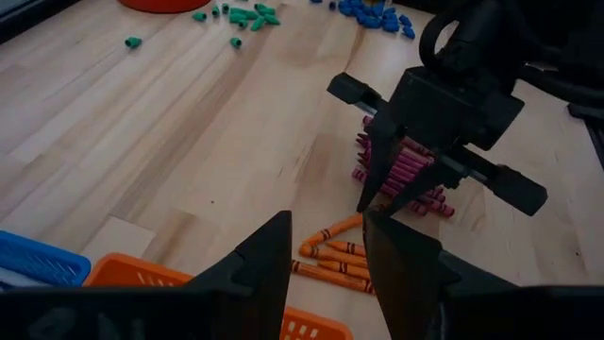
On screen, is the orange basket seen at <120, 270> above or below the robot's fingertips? below
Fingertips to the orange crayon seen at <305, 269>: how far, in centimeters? 14.7 centimeters
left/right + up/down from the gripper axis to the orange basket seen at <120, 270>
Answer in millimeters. left 121 millimeters; down 62 millimeters
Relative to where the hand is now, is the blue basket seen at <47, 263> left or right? left
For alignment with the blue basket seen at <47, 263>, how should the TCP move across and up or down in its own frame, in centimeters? left 17.2 centimeters; down 6.4 centimeters
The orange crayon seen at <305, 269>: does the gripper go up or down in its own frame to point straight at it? down
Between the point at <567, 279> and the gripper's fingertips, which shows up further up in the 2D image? the gripper's fingertips
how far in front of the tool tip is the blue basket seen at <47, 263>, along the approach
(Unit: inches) 2.5 inches
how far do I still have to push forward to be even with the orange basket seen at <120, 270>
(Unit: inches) 2.1 inches
